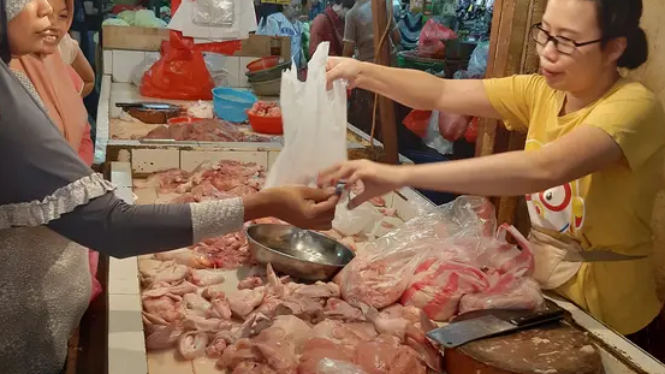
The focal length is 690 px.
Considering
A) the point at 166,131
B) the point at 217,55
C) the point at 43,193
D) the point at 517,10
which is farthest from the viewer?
the point at 217,55

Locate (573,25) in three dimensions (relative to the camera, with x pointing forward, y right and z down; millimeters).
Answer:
(2692, 933, -625)

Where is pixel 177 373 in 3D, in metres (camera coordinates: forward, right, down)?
(2.51, -0.57, 0.69)

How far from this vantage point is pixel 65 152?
7.11 feet

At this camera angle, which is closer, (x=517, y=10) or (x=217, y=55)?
(x=517, y=10)

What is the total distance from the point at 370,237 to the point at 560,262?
1.35 m

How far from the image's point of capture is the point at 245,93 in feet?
22.5

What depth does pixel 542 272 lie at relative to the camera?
3001 millimetres

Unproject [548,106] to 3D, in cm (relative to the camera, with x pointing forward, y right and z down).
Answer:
(306, 96, -36)

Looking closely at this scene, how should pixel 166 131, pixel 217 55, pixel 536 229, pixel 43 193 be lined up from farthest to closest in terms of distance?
pixel 217 55
pixel 166 131
pixel 536 229
pixel 43 193

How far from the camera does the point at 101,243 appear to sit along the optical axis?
224cm

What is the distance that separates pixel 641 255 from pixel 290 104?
1584 mm

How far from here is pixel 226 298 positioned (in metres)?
3.03

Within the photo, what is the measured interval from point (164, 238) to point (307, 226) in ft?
1.98

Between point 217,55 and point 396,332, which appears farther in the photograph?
point 217,55

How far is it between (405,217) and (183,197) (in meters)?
1.43

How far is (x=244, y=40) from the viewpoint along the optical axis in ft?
27.1

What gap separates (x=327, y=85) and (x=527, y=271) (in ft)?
3.94

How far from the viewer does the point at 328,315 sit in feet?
9.43

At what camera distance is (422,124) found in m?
8.06

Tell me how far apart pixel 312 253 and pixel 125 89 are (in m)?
5.14

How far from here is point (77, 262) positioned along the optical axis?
2.54 m

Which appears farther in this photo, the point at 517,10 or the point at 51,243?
the point at 517,10
